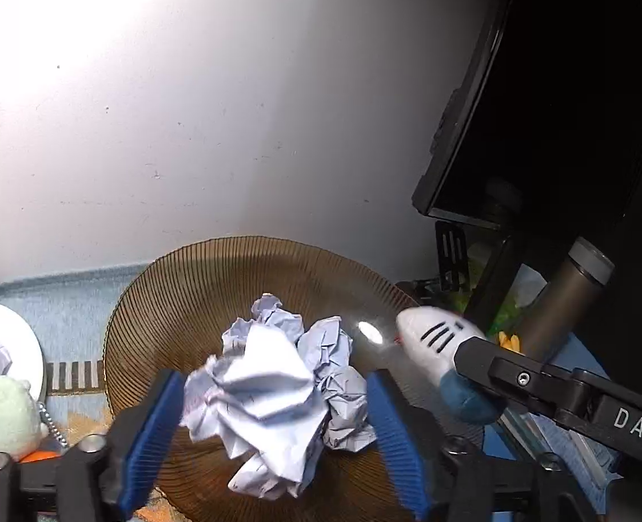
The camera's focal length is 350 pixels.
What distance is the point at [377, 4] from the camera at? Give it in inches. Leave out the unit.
10
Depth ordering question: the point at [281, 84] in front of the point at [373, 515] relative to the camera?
nope
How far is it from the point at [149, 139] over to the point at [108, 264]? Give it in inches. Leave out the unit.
5
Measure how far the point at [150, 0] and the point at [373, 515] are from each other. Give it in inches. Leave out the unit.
14
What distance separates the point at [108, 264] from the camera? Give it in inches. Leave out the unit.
11
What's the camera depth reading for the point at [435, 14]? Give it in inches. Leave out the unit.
11
